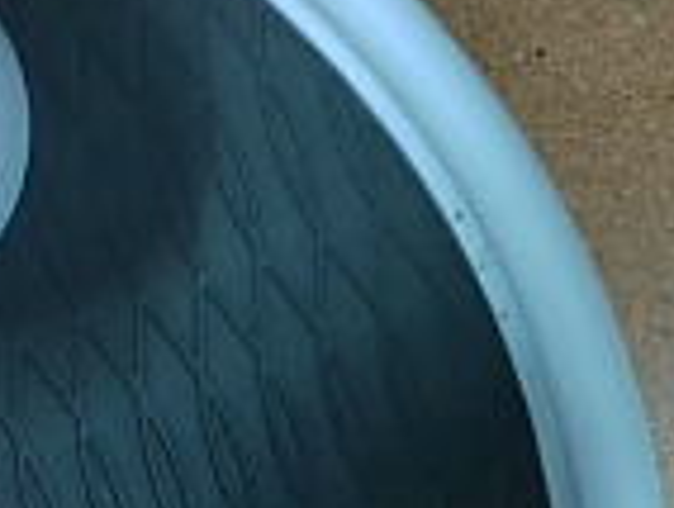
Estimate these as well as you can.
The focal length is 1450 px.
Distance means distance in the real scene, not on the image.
Work out how far point (282,306) is from point (258,415).
1.7 centimetres
Say how far point (391,192) is from point (420,230).
0.7 centimetres
From this vantage point, how far off is point (420,230)?
22.5 centimetres
From where this photo was taken, how far away is point (282,306)?
22.6 centimetres
For point (315,486) and point (662,263), whose distance to the camera is larger?
Point (662,263)
From point (548,206), how far is point (315,486)?
5.6 centimetres
What is the depth value of point (258,415)?
22.5 centimetres
How far back from the lens is point (391,192)?
22.6 centimetres
